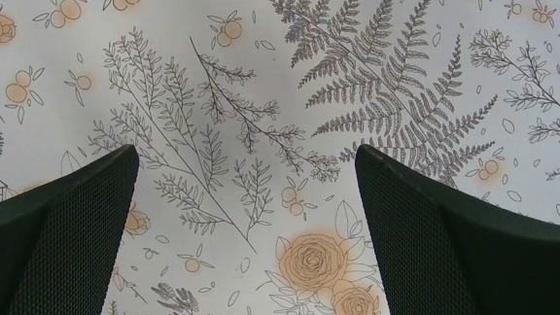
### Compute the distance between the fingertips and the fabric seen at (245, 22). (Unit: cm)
around 10 centimetres

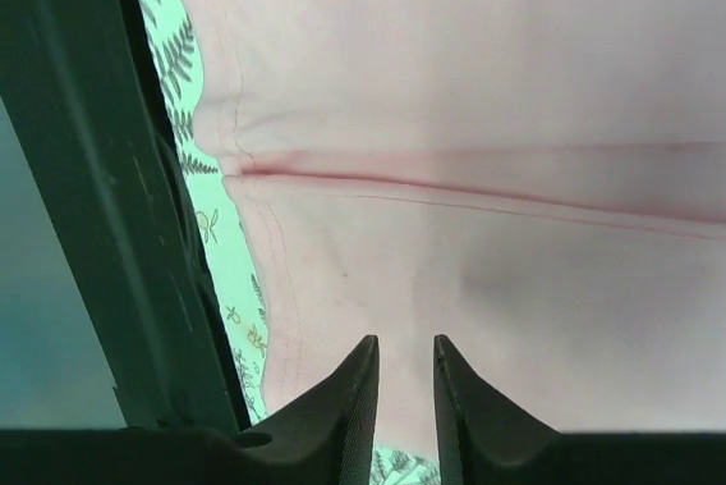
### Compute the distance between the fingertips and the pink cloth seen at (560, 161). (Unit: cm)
around 7 centimetres

